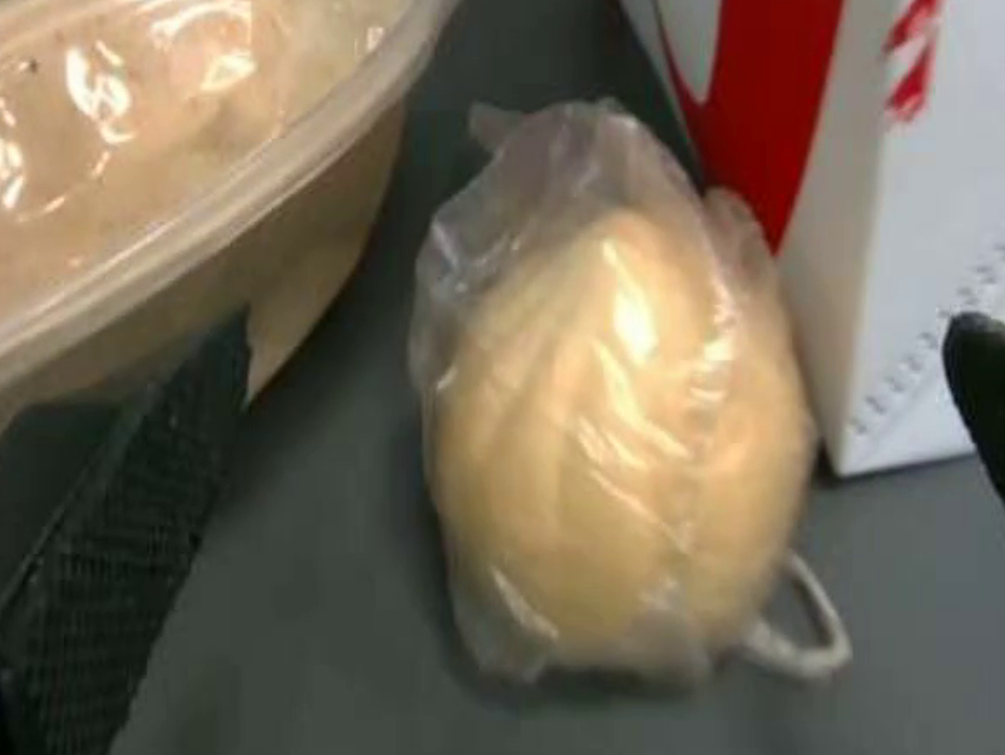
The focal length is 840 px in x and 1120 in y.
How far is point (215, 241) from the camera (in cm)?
16.2
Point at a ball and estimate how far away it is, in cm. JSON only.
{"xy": [618, 423], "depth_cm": 14.5}
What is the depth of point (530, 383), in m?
0.150
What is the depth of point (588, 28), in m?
0.378
